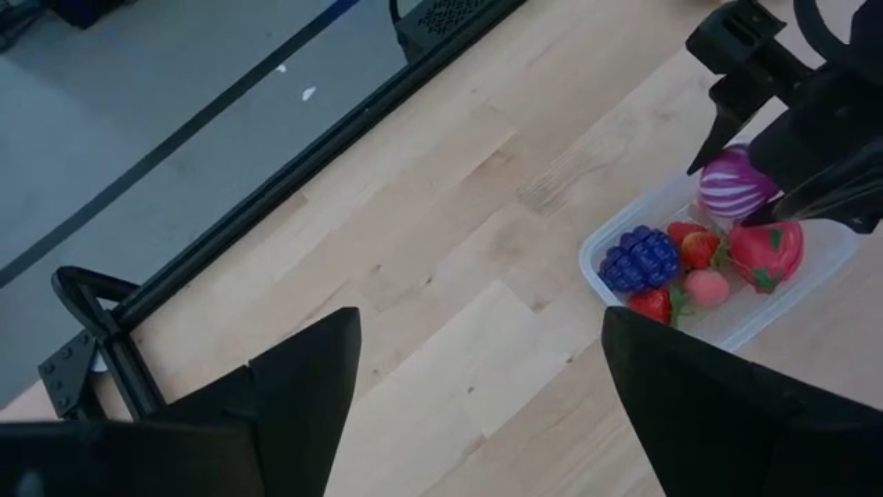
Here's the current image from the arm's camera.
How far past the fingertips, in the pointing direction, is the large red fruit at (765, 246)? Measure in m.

It's 0.208 meters.

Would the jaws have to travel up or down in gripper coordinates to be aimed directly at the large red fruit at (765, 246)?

In the end effector's frame, pointing straight at the large red fruit at (765, 246) requires the gripper to move down.

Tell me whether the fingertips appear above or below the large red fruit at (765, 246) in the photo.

In the photo, the fingertips are below the large red fruit at (765, 246).

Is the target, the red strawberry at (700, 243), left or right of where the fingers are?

Right.

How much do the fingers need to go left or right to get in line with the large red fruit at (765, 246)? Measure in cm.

22.1 centimeters to the right to line up with the large red fruit at (765, 246).

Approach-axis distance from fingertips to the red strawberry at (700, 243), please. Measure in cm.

Still 22.0 centimeters.

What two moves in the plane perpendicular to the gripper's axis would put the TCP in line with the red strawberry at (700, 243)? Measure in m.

Aligning the claw with the red strawberry at (700, 243) in the gripper's own frame takes 0.181 meters to the right and 0.052 meters down.

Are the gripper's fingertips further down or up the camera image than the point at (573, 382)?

In the camera image, the gripper's fingertips appear further up.

